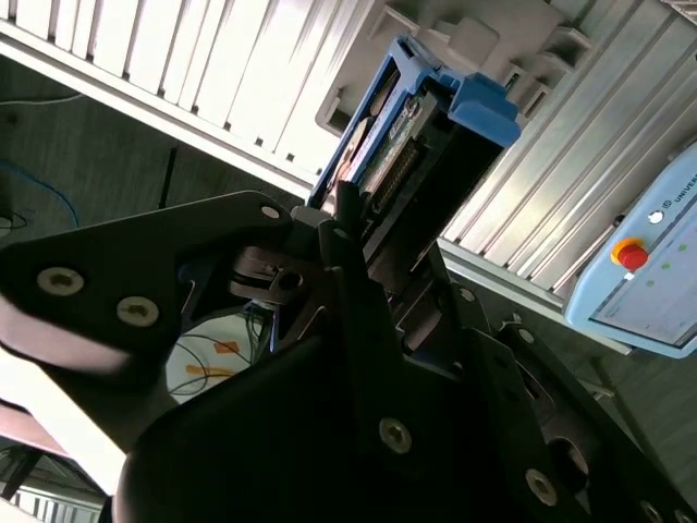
Is the separation between point (351, 19) and the camera under 0.2 m?
Options: No | Yes
-> No
For point (551, 202) and point (248, 317), which is farther from the camera?
Options: point (248, 317) | point (551, 202)
-> point (248, 317)
what depth is point (371, 45) at
Options: 0.44 m | 0.25 m | 0.14 m
-> 0.44 m
point (549, 222) or point (298, 67) nearer to camera
Options: point (549, 222) | point (298, 67)
-> point (298, 67)
Does point (65, 447) fall at a range of less than 0.1 m from the camera?
Options: Yes | No
-> Yes
Point (298, 67) from point (371, 45), distance?
Options: 0.02 m | 0.03 m | 0.08 m | 0.05 m
-> 0.08 m
